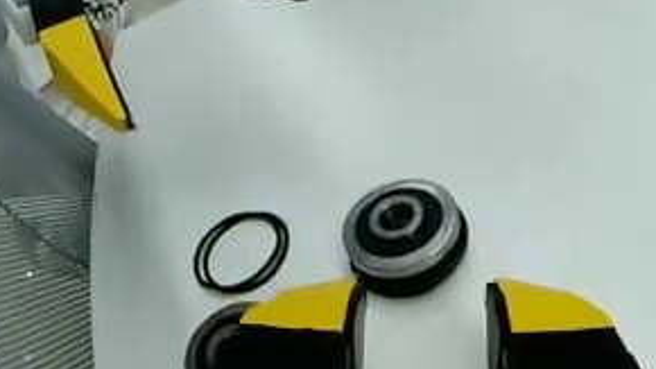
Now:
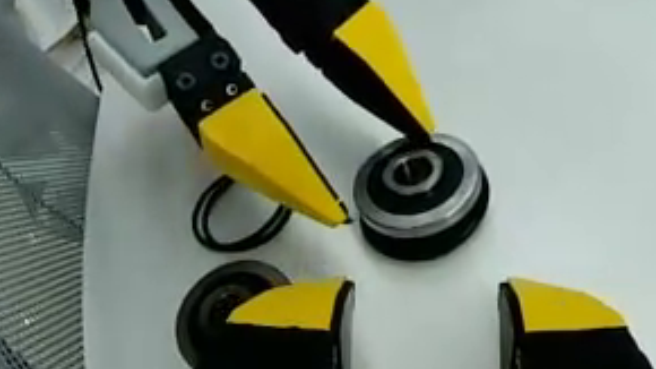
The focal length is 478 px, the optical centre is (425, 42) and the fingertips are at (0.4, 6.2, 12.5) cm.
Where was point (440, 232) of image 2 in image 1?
[423, 272]
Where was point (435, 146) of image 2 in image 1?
[416, 191]
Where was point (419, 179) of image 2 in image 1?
[402, 224]
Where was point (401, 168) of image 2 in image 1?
[385, 213]
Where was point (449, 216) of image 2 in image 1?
[430, 256]
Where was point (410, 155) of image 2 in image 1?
[393, 200]
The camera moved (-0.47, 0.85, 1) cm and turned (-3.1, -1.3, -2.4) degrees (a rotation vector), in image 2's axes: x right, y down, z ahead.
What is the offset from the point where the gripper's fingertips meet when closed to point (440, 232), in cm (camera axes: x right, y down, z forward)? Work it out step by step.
In image 1: (423, 272)
Lens distortion: too large to triangulate
Estimated depth: about 13.3 cm
Right of the camera: about 0.4 cm
Down from the camera: about 5.6 cm
Offset = (right, down, depth) - fingertips = (0.4, 5.6, 13.3) - (0.4, 6.2, 12.5) = (0.0, -0.6, 0.8) cm
Would closing now pinch that exact spot? maybe
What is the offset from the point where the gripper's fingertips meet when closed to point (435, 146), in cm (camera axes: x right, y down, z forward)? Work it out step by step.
In image 1: (416, 191)
Lens distortion: too large to triangulate
Estimated depth: about 15.5 cm
Right of the camera = (x - centre x) * depth / focal length = (435 - 425) * 15.5 / 478 = 0.3 cm
Down from the camera = (y - centre y) * depth / focal length = (146 - 42) * 15.5 / 478 = 3.4 cm
Offset = (right, down, depth) - fingertips = (0.3, 3.4, 15.5) - (0.4, 6.2, 12.5) = (-0.1, -2.8, 3.0) cm
Would closing now pinch that exact spot? no
